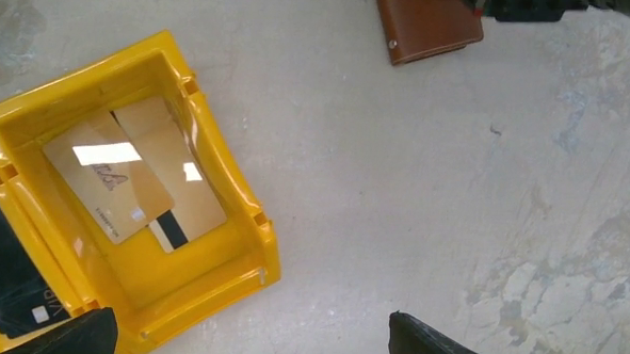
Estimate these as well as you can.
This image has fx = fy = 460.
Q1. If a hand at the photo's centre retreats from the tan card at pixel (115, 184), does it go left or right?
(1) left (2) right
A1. 2

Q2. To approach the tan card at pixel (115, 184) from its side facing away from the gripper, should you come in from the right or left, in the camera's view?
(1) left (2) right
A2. 1

